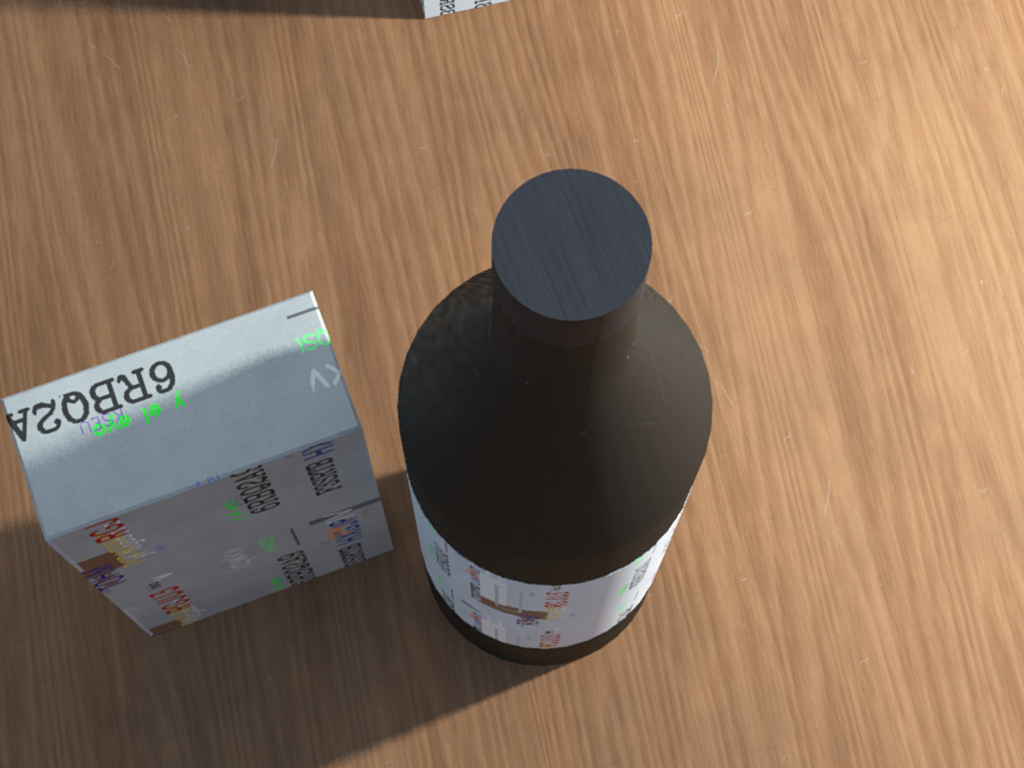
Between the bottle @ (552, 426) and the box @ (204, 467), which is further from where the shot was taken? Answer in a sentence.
The box is deeper.
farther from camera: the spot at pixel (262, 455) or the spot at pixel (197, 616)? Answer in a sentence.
That would be the spot at pixel (197, 616).
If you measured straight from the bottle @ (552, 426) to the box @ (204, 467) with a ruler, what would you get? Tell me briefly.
Roughly 11.1 centimeters.
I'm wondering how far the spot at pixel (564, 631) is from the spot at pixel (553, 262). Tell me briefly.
About 23.2 centimeters, straight-line.
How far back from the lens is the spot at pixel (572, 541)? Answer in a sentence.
I'd estimate 47.3 centimeters.
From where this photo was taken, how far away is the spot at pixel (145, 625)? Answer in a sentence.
That's 63.8 centimeters.
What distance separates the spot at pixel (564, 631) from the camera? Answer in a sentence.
The camera is 58.9 centimeters from the spot at pixel (564, 631).
